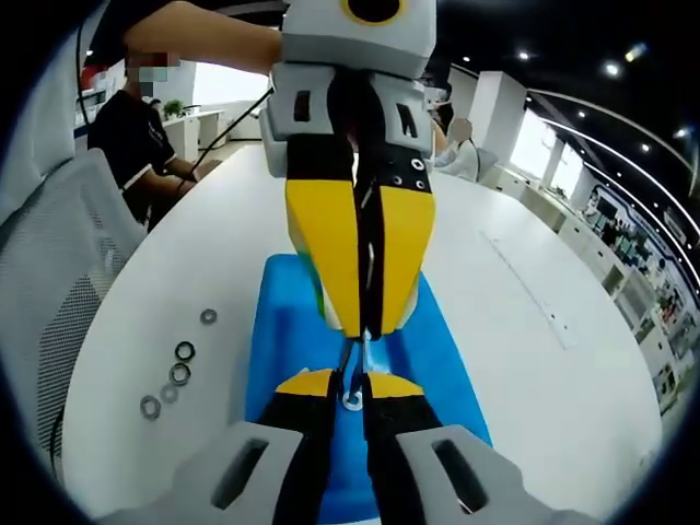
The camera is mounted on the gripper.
d(the washer at (353, 404), the blue container at (287, 329)) = 8 centimeters
the washer at (353, 404) camera range = 14 centimeters
the surface at (191, 112) or the blue container at (287, 329) farther away = The surface at (191, 112)
the surface at (219, 195)–the surface at (443, 231) distance = 39 centimeters
the surface at (517, 260) vs the surface at (386, 173) closest = The surface at (386, 173)
the surface at (443, 231) vs the surface at (504, 206) farther = The surface at (504, 206)
distant one of the surface at (219, 195), the surface at (456, 90) = The surface at (456, 90)
